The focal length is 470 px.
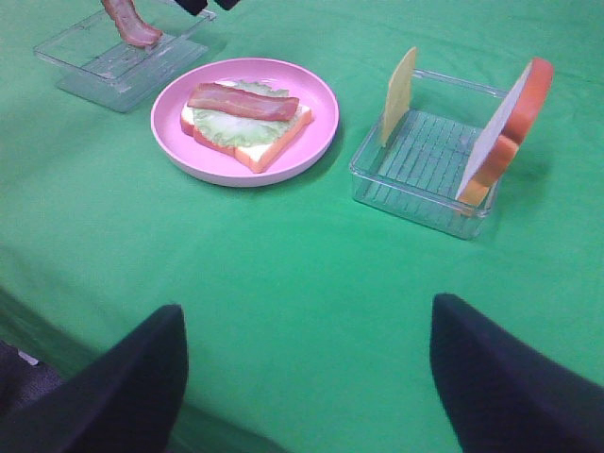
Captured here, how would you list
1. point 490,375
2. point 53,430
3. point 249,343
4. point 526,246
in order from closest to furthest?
point 53,430 < point 490,375 < point 249,343 < point 526,246

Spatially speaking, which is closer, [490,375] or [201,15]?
[490,375]

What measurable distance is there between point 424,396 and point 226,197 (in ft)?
0.84

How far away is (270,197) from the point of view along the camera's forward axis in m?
0.47

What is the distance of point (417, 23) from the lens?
709mm

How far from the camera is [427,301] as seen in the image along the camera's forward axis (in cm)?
39.8

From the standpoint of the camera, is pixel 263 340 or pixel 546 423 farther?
pixel 263 340

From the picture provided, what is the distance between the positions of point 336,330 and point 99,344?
19.2cm

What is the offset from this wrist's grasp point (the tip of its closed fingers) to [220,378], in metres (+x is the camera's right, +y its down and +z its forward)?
(-0.062, 0.095, 0.234)

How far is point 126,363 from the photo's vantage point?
0.09 m

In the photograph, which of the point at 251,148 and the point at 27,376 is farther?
the point at 27,376

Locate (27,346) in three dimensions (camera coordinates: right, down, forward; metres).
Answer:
(-0.269, 0.135, 0.467)

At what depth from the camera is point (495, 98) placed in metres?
0.54

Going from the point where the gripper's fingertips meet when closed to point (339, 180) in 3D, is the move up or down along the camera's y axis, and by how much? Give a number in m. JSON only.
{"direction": "up", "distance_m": 0.061}

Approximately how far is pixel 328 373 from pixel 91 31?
0.59 metres

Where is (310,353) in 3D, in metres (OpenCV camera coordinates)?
(0.006, 0.112, 0.367)

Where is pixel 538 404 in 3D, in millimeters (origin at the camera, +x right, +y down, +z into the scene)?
(35, 29, 72)

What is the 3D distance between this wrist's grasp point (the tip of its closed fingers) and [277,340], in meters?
0.26

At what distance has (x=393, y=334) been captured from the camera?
37.8cm

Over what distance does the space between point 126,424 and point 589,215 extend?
0.49 meters

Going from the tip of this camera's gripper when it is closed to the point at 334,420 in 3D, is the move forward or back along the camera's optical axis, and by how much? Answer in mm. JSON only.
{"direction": "forward", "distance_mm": 215}

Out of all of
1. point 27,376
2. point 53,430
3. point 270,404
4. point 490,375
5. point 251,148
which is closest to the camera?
point 53,430

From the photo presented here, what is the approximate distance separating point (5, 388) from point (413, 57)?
1095 millimetres

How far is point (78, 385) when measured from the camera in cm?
8.1

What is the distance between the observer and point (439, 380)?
115mm

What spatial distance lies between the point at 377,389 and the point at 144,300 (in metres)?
0.20

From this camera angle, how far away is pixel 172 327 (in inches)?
4.17
